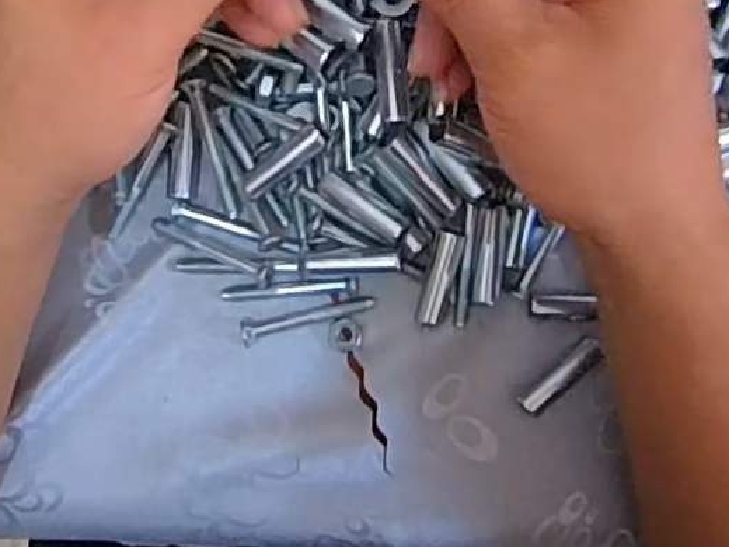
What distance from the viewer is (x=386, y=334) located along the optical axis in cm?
34.8

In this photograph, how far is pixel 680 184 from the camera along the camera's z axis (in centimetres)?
24.9

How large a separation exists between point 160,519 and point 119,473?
2.6 centimetres

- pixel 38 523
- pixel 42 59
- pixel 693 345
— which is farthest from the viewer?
pixel 38 523

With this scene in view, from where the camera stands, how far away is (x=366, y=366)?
346 millimetres

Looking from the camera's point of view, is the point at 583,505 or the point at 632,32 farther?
the point at 583,505

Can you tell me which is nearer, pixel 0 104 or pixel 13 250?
pixel 0 104

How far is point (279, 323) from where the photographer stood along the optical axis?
13.65 inches

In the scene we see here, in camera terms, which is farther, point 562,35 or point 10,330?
point 10,330

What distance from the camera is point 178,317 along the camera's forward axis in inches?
13.62

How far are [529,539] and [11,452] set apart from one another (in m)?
0.223

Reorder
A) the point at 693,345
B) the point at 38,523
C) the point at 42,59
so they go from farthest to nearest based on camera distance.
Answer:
the point at 38,523 → the point at 693,345 → the point at 42,59

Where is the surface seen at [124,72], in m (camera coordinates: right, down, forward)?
(-0.070, -0.058, 0.240)

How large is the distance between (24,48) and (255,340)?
6.04 inches

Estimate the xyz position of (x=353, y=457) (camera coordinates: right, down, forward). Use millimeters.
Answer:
(-5, 77, 343)

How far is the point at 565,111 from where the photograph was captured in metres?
0.240

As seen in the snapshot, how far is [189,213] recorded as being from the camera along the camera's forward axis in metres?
0.343

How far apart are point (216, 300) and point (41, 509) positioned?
117 millimetres

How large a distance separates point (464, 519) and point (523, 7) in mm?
210

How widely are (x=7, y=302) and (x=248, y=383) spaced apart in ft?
0.350

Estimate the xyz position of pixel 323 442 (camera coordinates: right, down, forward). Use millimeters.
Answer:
(-17, 70, 343)

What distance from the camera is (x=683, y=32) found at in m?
0.238

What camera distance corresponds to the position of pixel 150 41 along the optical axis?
0.238m
